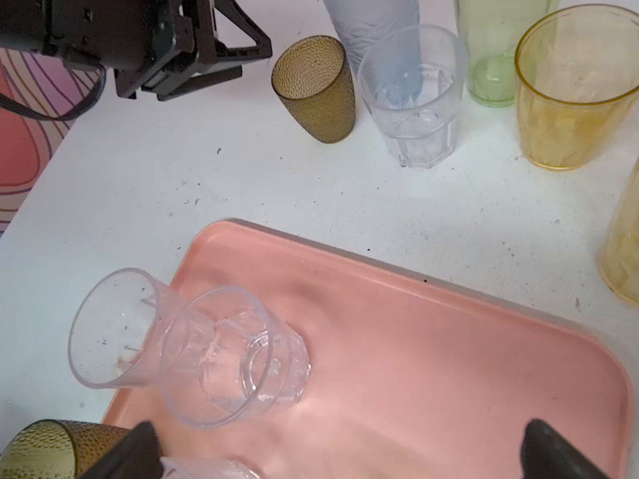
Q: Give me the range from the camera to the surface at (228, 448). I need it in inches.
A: 12.5 in.
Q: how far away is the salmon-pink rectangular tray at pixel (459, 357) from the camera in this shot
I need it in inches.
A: Estimated at 11.1 in.
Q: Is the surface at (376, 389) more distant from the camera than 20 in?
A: nope
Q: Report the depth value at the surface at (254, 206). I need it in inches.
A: Depth: 16.0 in.
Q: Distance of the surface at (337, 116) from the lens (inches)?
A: Depth: 14.1 in.
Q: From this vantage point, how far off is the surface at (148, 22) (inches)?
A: The surface at (148, 22) sits about 9.7 in away.
